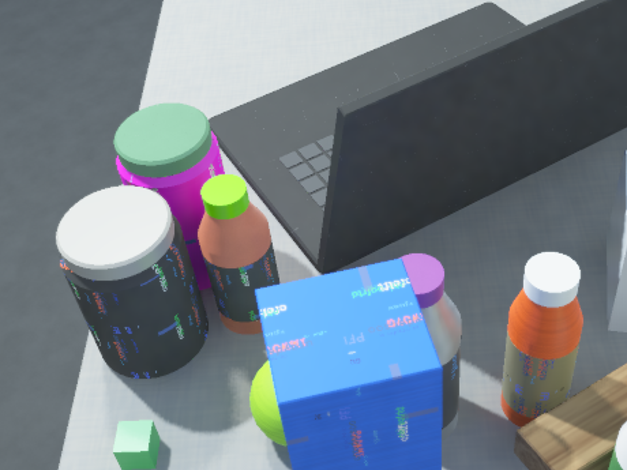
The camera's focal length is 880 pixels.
> Estimate how far from the lens the box at <359, 417> is.
a) 65.7 centimetres
b) 39.5 centimetres
b
> Kindly provide the distance between the cube at <136, 444> and the box at <359, 417>.
a) 22.8 centimetres
b) 45.4 centimetres
a
> How far are the spot at <254, 339> and the laptop at <466, 106> from each other?
a) 22.8 centimetres
b) 10.5 centimetres
a
> If I drew a straight line from the spot at <487, 180> to the spot at <36, 87>, how long would it be?
a) 549.2 centimetres
b) 86.7 centimetres
c) 160.4 centimetres
d) 296.8 centimetres
c
> 90 centimetres — is the laptop at <466, 106> closer than that to the camera?
a) Yes
b) No
a
> Tell me how far into the scene the cube at <136, 444> sits, measured from the camera.
a) 498.5 centimetres
b) 117.4 centimetres
c) 57.0 centimetres
d) 242.0 centimetres
c
